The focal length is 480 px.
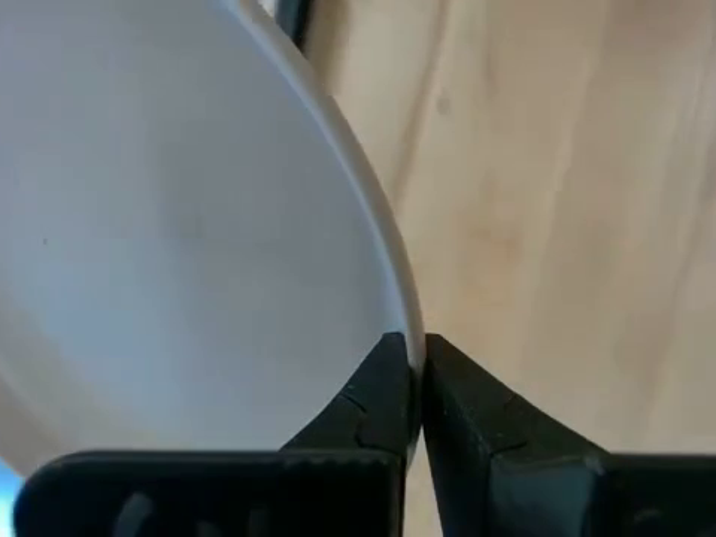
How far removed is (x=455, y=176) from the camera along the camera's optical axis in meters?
0.285

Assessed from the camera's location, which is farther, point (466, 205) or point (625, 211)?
point (466, 205)

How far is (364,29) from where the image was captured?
1.025 feet

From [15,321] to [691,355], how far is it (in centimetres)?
28.6

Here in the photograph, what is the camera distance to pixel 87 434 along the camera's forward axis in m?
0.164

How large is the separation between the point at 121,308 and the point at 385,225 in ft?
0.329

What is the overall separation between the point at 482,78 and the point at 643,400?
7.74 inches

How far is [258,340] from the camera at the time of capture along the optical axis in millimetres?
128

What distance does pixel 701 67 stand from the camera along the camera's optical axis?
0.230 metres

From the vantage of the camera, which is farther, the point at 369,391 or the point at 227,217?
the point at 227,217

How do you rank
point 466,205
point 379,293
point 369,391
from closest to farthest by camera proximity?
point 369,391 < point 379,293 < point 466,205

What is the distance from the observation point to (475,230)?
0.280 m

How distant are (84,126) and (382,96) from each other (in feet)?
0.704

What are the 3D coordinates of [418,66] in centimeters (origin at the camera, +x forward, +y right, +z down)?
(29.6, 3.7, -12.4)

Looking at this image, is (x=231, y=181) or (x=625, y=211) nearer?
(x=231, y=181)

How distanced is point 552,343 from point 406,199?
120mm

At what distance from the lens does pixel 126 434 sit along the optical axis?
0.160 metres

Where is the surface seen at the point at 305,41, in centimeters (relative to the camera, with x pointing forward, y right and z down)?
(33.2, -3.6, -15.6)

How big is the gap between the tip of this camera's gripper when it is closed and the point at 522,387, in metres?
0.182

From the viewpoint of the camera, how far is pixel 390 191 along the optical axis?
30.4 cm

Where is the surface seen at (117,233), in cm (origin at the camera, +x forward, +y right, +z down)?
(13.7, -6.7, -1.0)

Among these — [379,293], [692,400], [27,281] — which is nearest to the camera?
[379,293]

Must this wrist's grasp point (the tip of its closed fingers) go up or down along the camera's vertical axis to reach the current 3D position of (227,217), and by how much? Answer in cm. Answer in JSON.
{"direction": "up", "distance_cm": 3.2}

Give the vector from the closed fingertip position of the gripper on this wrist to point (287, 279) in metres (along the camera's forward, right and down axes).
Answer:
(0.006, -0.030, -0.017)

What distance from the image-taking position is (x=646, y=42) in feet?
0.791

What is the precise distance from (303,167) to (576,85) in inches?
8.59

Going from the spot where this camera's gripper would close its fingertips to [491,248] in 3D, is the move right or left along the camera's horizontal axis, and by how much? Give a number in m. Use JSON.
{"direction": "right", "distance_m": 0.063}
